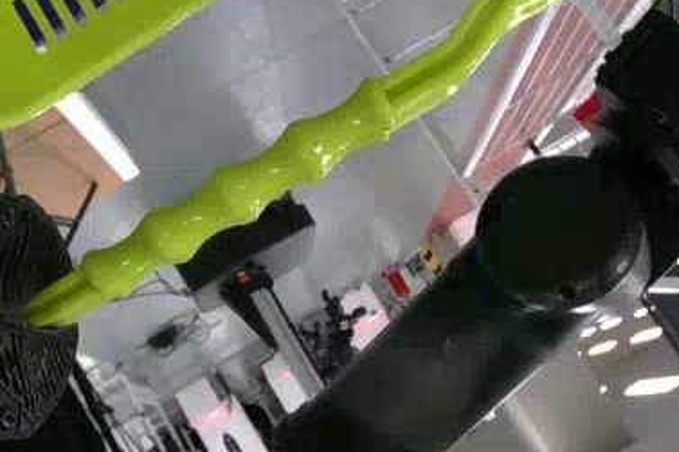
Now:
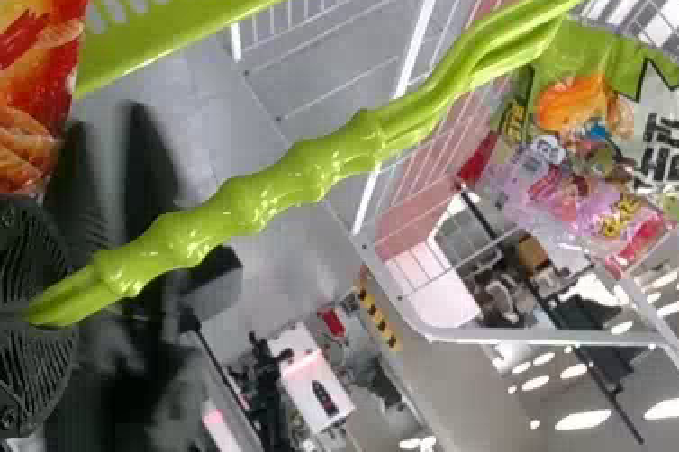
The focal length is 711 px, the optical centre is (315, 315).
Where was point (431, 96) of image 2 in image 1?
moved
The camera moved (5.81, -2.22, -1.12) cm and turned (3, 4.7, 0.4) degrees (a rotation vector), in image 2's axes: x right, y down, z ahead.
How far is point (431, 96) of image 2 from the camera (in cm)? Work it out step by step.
Same point in image 1: it moved, so can't triangulate
Depth by eye: about 16.0 cm
